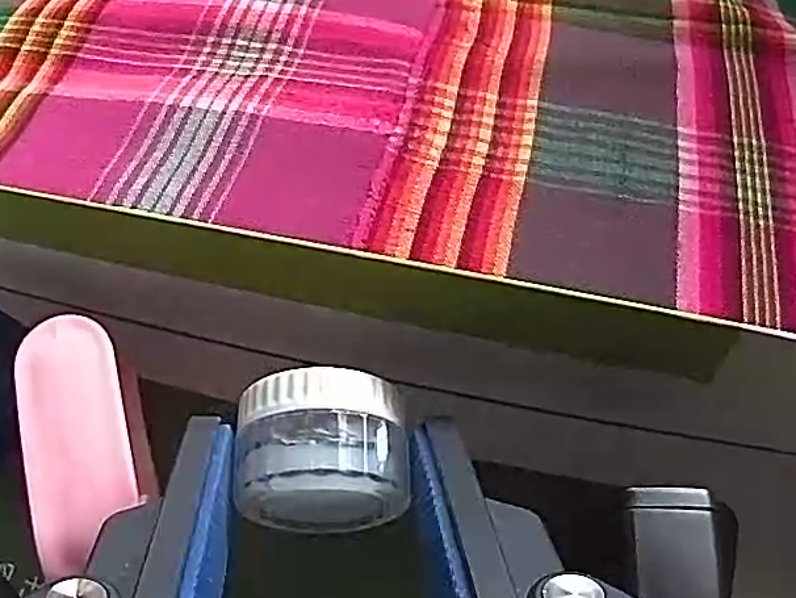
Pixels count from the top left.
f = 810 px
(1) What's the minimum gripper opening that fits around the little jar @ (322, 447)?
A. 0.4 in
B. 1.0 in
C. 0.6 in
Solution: B. 1.0 in
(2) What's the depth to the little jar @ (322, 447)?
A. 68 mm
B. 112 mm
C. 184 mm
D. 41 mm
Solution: B. 112 mm
